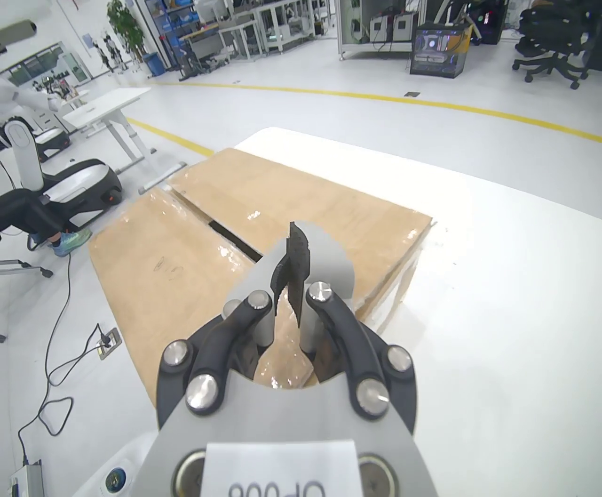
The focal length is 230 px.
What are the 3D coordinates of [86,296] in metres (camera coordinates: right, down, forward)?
(-1.222, 0.334, 1.267)

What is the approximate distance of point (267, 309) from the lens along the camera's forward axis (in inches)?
3.25

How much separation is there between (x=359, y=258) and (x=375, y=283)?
0.024 meters

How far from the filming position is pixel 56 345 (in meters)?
1.095

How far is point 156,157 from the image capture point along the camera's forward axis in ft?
7.339

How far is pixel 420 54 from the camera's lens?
2.161 metres

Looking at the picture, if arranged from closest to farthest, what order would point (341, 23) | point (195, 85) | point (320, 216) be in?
1. point (320, 216)
2. point (341, 23)
3. point (195, 85)

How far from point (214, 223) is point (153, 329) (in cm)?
11.6

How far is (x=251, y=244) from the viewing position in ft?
0.691

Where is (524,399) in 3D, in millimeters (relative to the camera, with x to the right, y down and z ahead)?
(249, 173, 213)

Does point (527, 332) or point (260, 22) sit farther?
point (260, 22)

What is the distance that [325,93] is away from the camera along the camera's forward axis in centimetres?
239.8

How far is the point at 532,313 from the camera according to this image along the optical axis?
26.1 centimetres

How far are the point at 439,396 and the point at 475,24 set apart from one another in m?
4.393

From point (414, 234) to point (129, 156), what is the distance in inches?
109.44

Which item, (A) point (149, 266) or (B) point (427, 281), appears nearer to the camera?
(A) point (149, 266)

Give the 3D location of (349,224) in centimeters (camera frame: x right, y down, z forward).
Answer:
(4.9, -1.3, 20.3)

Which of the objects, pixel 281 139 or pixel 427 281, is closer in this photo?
pixel 427 281

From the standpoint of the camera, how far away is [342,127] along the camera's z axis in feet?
6.167

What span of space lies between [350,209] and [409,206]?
0.837 ft

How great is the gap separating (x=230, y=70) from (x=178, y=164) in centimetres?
308.4

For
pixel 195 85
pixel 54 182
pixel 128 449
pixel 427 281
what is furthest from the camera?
pixel 195 85

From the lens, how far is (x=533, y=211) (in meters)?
0.347
